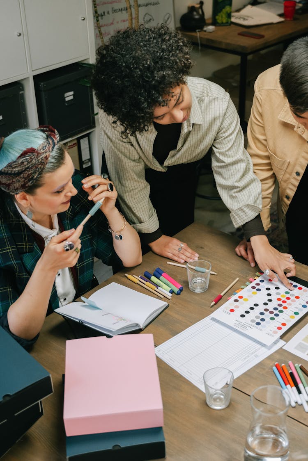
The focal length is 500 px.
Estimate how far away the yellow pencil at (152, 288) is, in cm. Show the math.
Edges: (132, 276), (171, 298)
Real span across the line of sight ~ 14.2 cm
Span in pixels = sqrt((171 - 132)**2 + (298 - 276)**2) = 45 px
Distance from the camera = focal length * real span / span in pixels = 500 * 14.2 / 45 = 157.8 cm
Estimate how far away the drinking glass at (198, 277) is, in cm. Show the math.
Edges: (198, 259), (198, 293)
Real span across the line of sight ~ 10.6 cm
Span in pixels = 293 - 259 = 34 px
Distance from the camera = focal length * real span / span in pixels = 500 * 10.6 / 34 = 155.9 cm
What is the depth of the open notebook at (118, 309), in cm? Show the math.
Edges: (55, 311), (167, 304)
Real span across the line of sight ~ 32.7 cm
Span in pixels = sqrt((167 - 55)**2 + (311 - 304)**2) = 112 px
Distance from the camera = focal length * real span / span in pixels = 500 * 32.7 / 112 = 146.0 cm
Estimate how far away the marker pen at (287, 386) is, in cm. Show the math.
Edges: (277, 362), (295, 406)
Real span across the line of sight ~ 11.6 cm
Span in pixels = sqrt((295 - 277)**2 + (406 - 362)**2) = 48 px
Distance from the camera = focal length * real span / span in pixels = 500 * 11.6 / 48 = 120.8 cm
